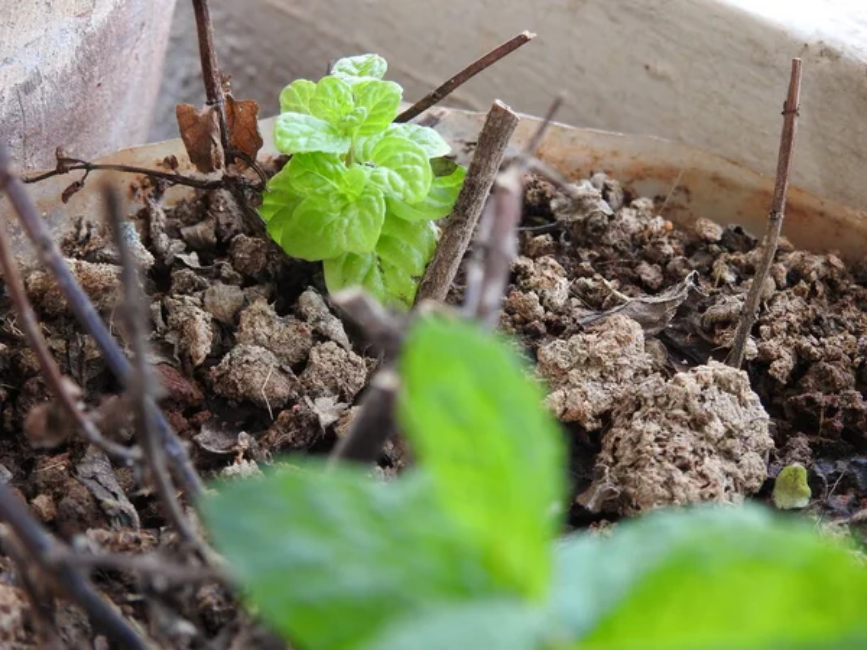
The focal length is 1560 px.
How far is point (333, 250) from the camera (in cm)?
34.7
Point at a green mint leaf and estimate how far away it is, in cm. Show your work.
Location: (486, 447)
Edges: (434, 319), (544, 594)
Span in pixels = √((544 - 434)² + (594 - 319)²) = 296 px
Real span ≈ 4.0 cm
Depth = focal length × real span / span in pixels = 1560 × 4.0 / 296 = 21.1 cm
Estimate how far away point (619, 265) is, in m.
0.393
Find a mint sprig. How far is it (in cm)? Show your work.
Location: (359, 182)
Edges: (333, 67), (387, 301)
Span in pixels = √((387 - 333)² + (301 - 67)²) = 240 px
Real span ≈ 5.5 cm
Depth = focal length × real span / span in pixels = 1560 × 5.5 / 240 = 35.8 cm
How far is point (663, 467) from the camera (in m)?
0.319
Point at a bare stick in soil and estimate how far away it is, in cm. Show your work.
Location: (145, 379)
Edges: (107, 185), (188, 543)
Span in pixels = √((188 - 107)² + (543 - 185)²) = 367 px
Real span ≈ 5.9 cm
Depth = focal length × real span / span in pixels = 1560 × 5.9 / 367 = 25.1 cm
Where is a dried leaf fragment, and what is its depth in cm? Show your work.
Location: (201, 136)
Edges: (190, 104), (213, 171)
Span in pixels = √((213 - 190)² + (171 - 104)²) = 71 px
Real span ≈ 1.7 cm
Depth = focal length × real span / span in pixels = 1560 × 1.7 / 71 = 37.4 cm
